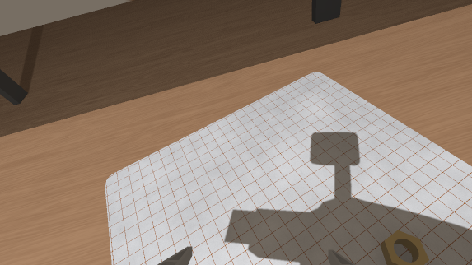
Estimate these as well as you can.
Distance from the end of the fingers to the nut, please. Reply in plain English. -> My estimate: 12.5 centimetres.
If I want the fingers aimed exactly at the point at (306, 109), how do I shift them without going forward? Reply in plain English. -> 6.3 centimetres to the right and 10.6 centimetres up, roughly.
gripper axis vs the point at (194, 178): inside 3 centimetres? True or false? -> false
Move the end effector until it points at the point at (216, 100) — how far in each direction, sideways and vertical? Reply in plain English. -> Translate 7.0 centimetres to the left and 12.3 centimetres up.
